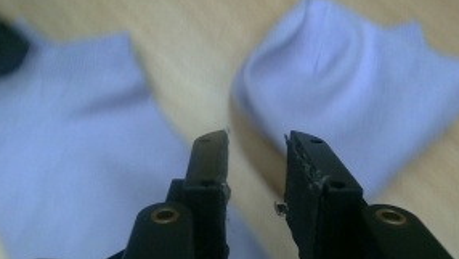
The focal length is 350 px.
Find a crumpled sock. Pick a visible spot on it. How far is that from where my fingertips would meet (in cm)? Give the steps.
Where the fingertips would meet: at (250, 166), depth ~ 11.2 cm
Crumpled sock: at (355, 90), depth ~ 16.3 cm
Ahead = object depth - fingertip depth = 16.3 - 11.2 = 5.1 cm
Right of the fingertips ~ 5.3 cm
Down from the fingertips ~ -3.2 cm
Distance = sqrt(ahead**2 + right**2 + down**2) = sqrt(5.1**2 + 5.3**2 + (-3.2)**2) = 8.0 cm
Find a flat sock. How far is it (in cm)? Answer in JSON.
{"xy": [58, 139], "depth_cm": 14.8}
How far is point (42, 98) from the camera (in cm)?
15.4
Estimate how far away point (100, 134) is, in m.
0.150
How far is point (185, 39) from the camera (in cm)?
17.4
